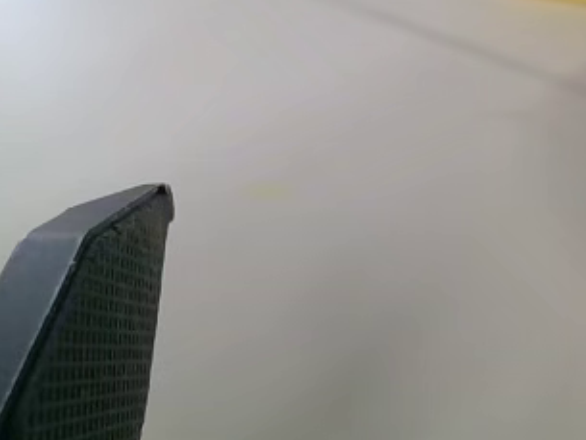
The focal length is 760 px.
<question>Camera distance of the spot at pixel (35, 312)?</question>
<answer>approx. 6.9 cm</answer>
<question>Say how far the spot at pixel (56, 279) is from the spot at pixel (454, 48).</question>
<answer>approx. 29.7 cm</answer>
<question>What is the depth value of the spot at pixel (48, 396)?</question>
<answer>approx. 6.7 cm</answer>
<question>Measure the straight-line distance from the spot at pixel (148, 200) to the spot at pixel (48, 396).</question>
<answer>approx. 3.5 cm</answer>
<question>Is the spot at pixel (56, 279) more than 11 cm from where the picture was taken? Answer yes or no.</question>
<answer>no</answer>
<question>Need depth of the spot at pixel (454, 48) from the camera.</question>
<answer>approx. 34.0 cm</answer>
<question>Checking: how far is the spot at pixel (35, 312) from the spot at pixel (41, 268)?</question>
<answer>approx. 0.6 cm</answer>
<question>For the spot at pixel (72, 241) and the spot at pixel (148, 200), which is farther from the camera?</question>
<answer>the spot at pixel (148, 200)</answer>
